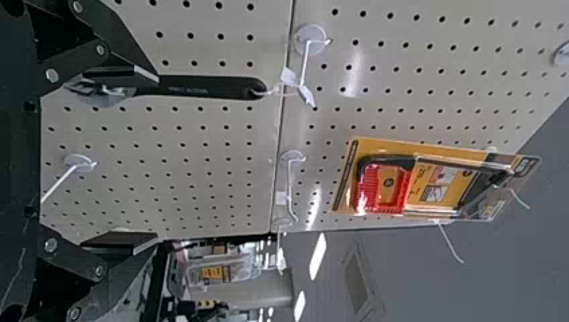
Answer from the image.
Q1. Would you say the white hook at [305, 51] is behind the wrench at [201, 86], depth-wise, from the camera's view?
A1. Yep

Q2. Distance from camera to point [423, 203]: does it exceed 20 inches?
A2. Nope

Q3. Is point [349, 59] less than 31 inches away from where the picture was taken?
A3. Yep

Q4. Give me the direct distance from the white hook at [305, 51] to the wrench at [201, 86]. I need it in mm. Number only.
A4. 117

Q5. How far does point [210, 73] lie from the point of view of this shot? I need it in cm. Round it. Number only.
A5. 31

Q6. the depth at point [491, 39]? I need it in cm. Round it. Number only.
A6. 32

